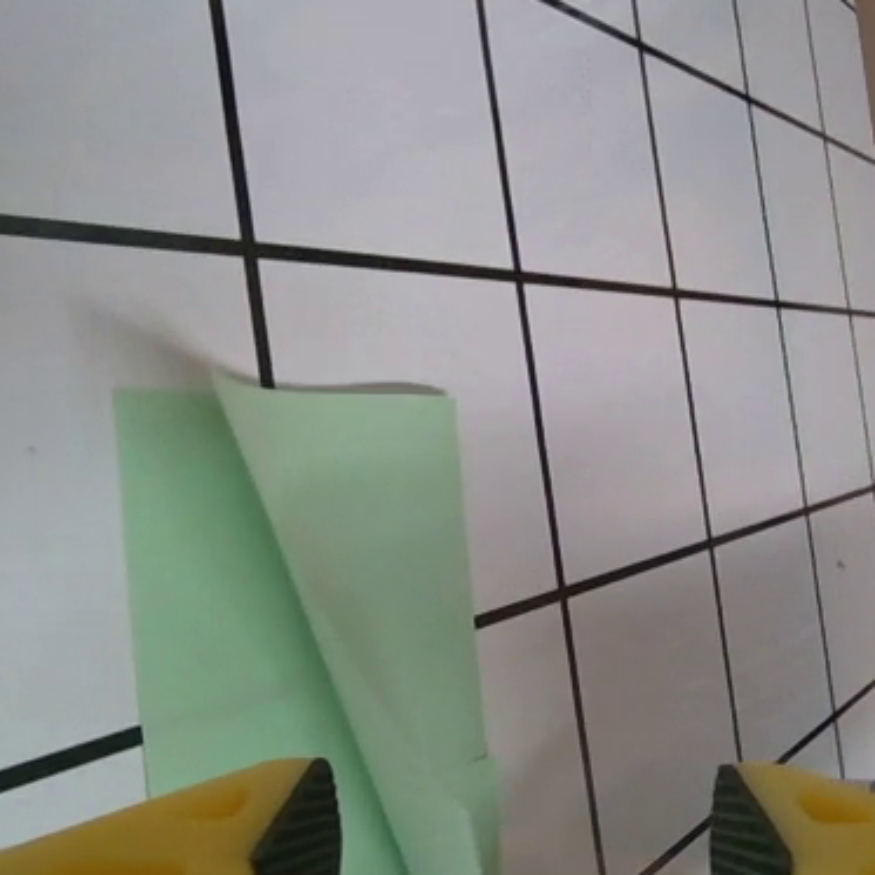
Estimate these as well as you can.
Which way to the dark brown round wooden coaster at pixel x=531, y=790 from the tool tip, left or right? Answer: This image doesn't seem to have a dark brown round wooden coaster in it.
By how much should the gripper move forward to bring its tips level with the paper at pixel x=329, y=601? Answer: 11.5 centimetres
